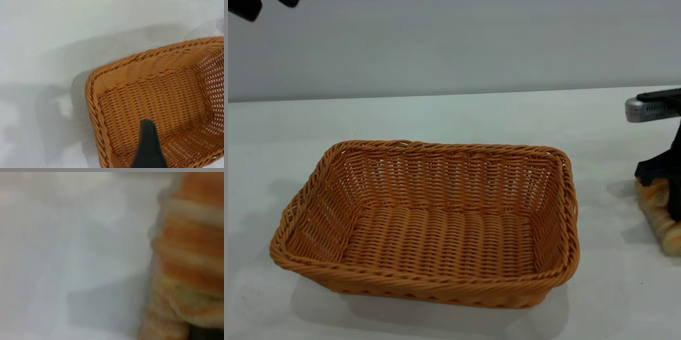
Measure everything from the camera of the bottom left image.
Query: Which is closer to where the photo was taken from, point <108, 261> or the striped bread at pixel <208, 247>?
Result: the striped bread at pixel <208, 247>
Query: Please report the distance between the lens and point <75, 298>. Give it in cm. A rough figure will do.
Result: 15 centimetres
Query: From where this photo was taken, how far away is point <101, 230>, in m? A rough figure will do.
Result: 0.14 metres
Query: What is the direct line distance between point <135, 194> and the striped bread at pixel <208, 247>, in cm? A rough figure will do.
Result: 5 centimetres
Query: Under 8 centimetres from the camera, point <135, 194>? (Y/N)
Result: N
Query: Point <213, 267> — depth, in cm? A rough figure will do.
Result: 9 centimetres
